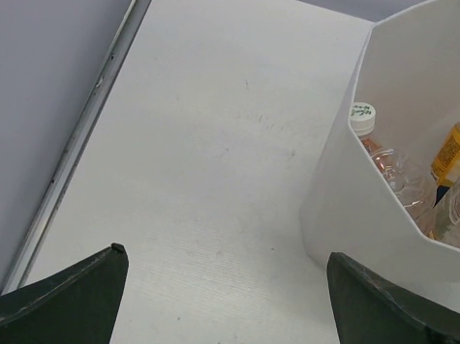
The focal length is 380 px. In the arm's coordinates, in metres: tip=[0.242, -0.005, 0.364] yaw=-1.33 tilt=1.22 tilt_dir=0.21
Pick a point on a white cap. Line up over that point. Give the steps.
White cap: at (361, 113)
Spot straight below the gripper: (213, 317)
Gap right in the image ~ 0.118 m
Gap up in the image ~ 0.157 m
Image right, in the arm's axes = (cos(yaw), sin(yaw)) = (cos(-1.33), sin(-1.33)) = (0.238, -0.971)
Image up, in the arm's axes = (-sin(yaw), cos(yaw)) = (0.971, 0.238)
Move = gap right * image right + gap up * image up = 0.118 * (0.238, -0.971) + 0.157 * (0.971, 0.238) = (0.181, -0.077) m
New position = tip + move = (0.242, -0.005) + (0.181, -0.077) = (0.423, -0.082) m
Length of the move = sqrt(0.181**2 + (-0.077)**2) = 0.197 m
Already lined up (within 0.02 m)? 0.197 >= 0.02, so no
